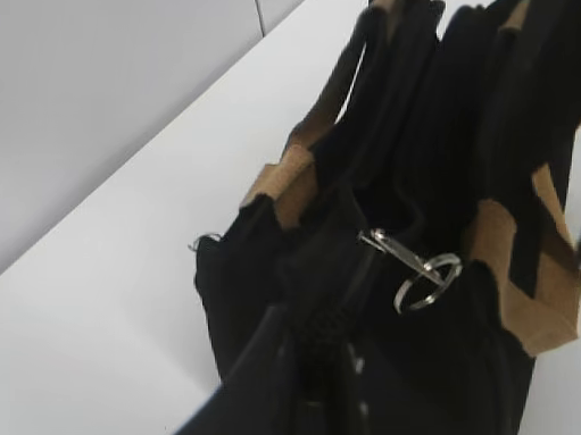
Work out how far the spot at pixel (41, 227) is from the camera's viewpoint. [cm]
Approx. 47.7cm.
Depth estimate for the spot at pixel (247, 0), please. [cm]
Approx. 55.6cm.
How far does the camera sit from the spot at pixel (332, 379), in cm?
Approx. 9.6cm.
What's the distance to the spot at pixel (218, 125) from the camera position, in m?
Approx. 0.521m.
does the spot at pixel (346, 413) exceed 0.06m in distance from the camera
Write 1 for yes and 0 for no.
1
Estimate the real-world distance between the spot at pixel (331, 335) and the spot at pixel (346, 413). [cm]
Approx. 2.2cm.
